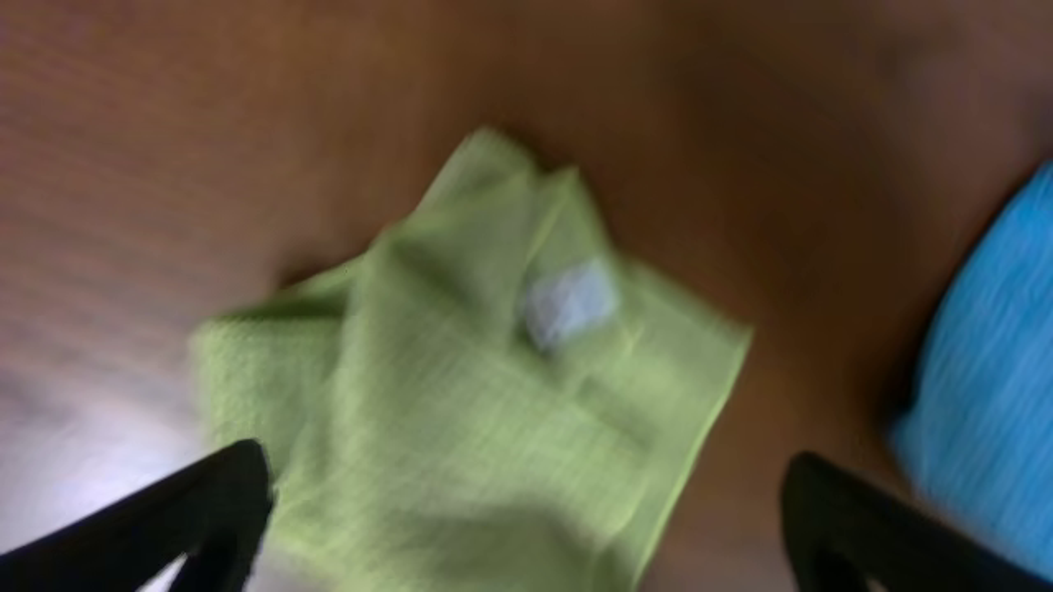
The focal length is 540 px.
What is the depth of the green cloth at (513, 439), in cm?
22.6
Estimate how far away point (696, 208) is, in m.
0.23
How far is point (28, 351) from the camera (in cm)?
17.9
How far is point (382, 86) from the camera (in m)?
0.20
